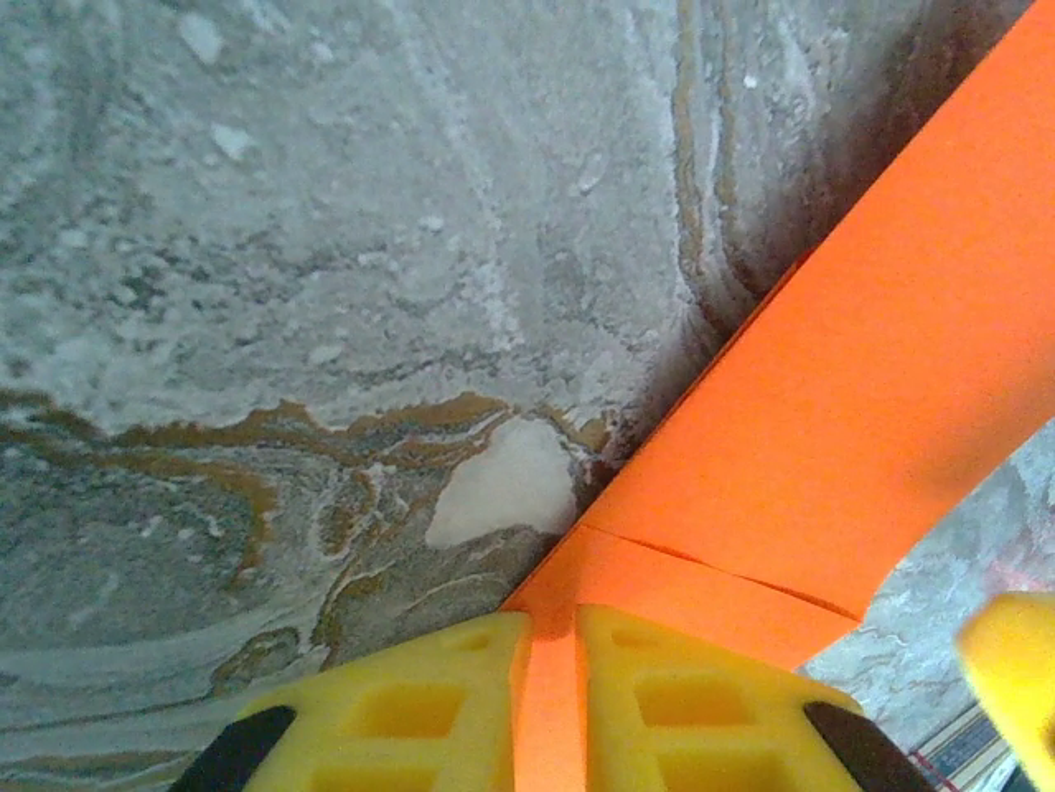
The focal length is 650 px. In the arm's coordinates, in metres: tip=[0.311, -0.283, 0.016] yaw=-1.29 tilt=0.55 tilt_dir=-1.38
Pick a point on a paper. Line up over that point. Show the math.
Paper: pixel (858, 396)
Spot straight below the gripper: (544, 639)
Offset right in the picture ≈ 0.059 m
Offset up in the picture ≈ 0.025 m
Picture right, in the arm's axes = (cos(yaw), sin(yaw)) = (cos(-1.29), sin(-1.29)) = (0.277, -0.961)
Picture up, in the arm's axes = (-sin(yaw), cos(yaw)) = (0.961, 0.277)
Move = offset right × picture right + offset up × picture up = 0.059 × (0.277, -0.961) + 0.025 × (0.961, 0.277) = (0.040, -0.050) m
Goal = tip + move = (0.311, -0.283) + (0.040, -0.050) = (0.351, -0.333) m
Distance to move = √(0.040² + (-0.050)²) = 0.064 m
Lined up before moving (within 0.02 m)? 0.064 ≥ 0.02, so no
